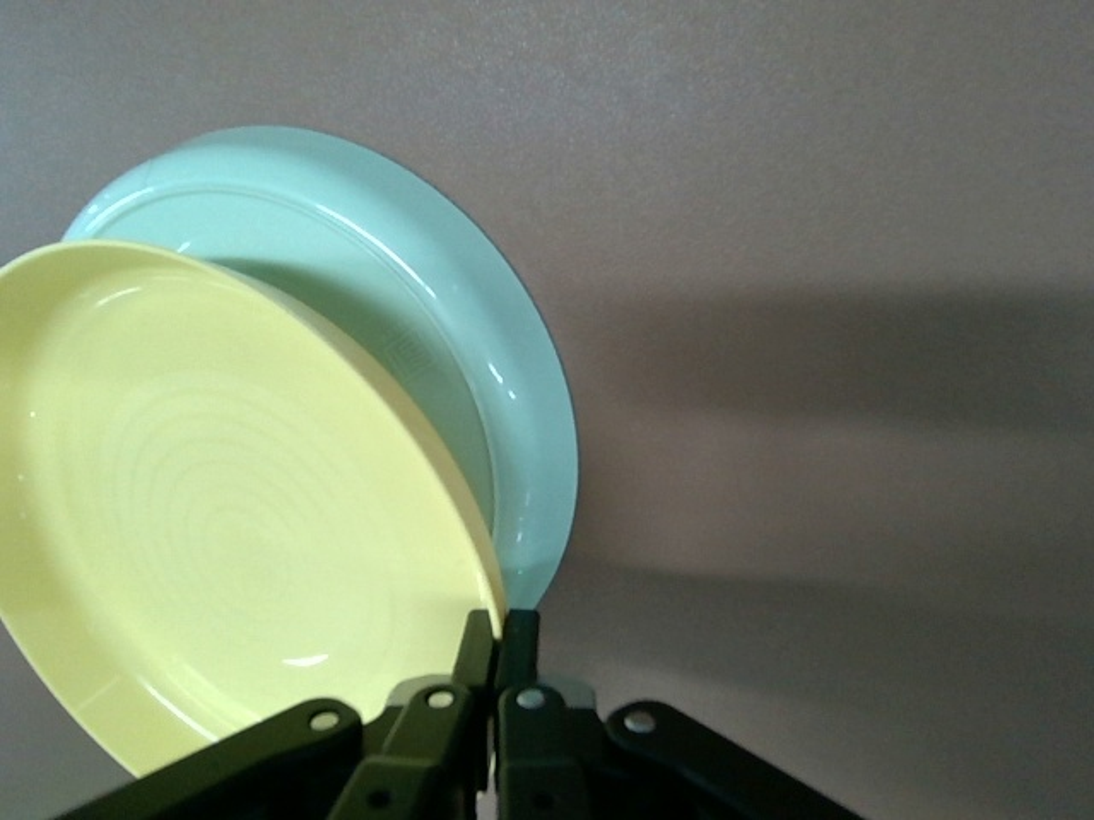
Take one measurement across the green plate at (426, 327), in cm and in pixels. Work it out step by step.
Real size ~ 14.5 cm
Edge pixels: (172, 150), (576, 482)
Size in the image = sqrt((576 - 172)**2 + (482 - 150)**2) = 523 px
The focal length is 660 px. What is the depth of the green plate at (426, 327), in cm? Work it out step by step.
Distance = focal length * real size / size in the image = 660 * 14.5 / 523 = 18.3 cm
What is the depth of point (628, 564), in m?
0.192
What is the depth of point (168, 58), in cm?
18.3
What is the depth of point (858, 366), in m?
0.158
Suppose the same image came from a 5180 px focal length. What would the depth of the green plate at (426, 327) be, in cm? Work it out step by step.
Distance = focal length * real size / size in the image = 5180 * 14.5 / 523 = 143.6 cm
